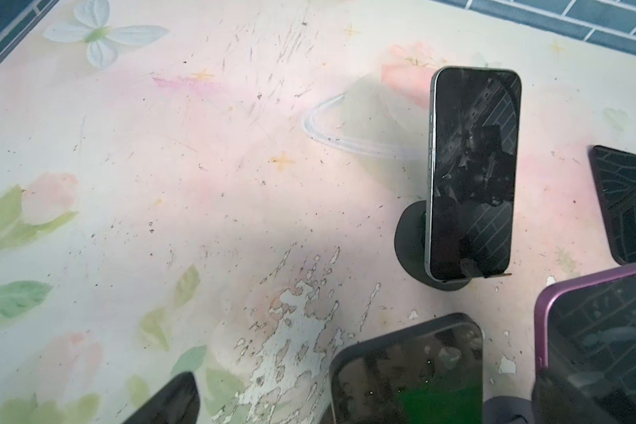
In a depth map where nearer surfaces are rendered brighter, which of the dark phone at (x=474, y=96) or the purple-edged phone at (x=598, y=312) would appear darker?
Answer:
the dark phone
If someone at the camera is told to take the rightmost of the two, which do they pick, the dark phone at (x=474, y=96) or the purple-edged phone at (x=598, y=312)?
Answer:
the purple-edged phone
For the purple-edged phone at (x=598, y=312) and the dark phone at (x=474, y=96) to be equally far from the camera by moving only the purple-edged phone at (x=598, y=312), should the purple-edged phone at (x=598, y=312) go away from the camera or toward the camera?
Answer:
away from the camera
Would a person facing the camera see the purple-edged phone at (x=598, y=312) to the right of the dark phone at (x=474, y=96)?
Answer:
no
